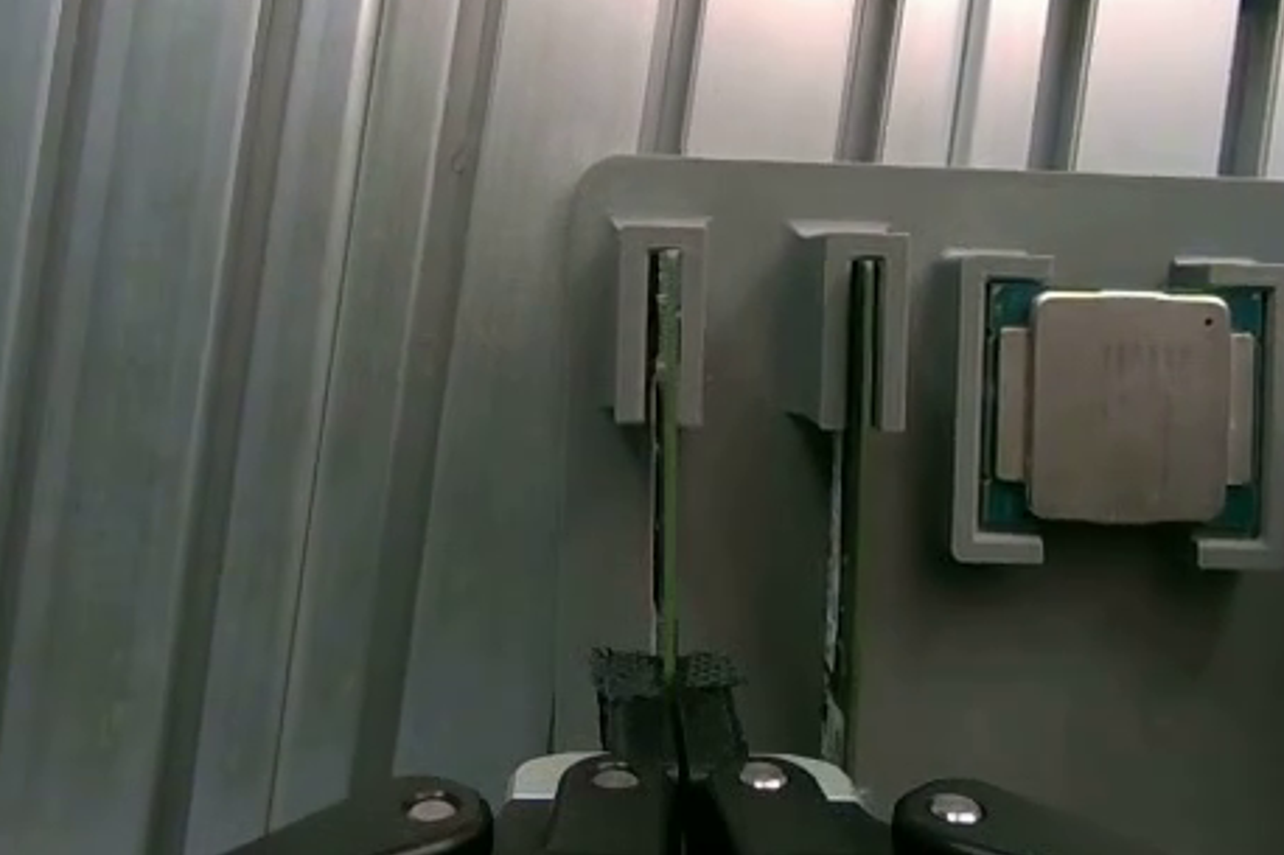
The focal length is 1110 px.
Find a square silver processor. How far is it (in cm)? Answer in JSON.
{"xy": [1128, 402], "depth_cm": 20.6}
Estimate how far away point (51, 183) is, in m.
0.220
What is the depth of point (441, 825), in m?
0.087
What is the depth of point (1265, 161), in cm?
22.7
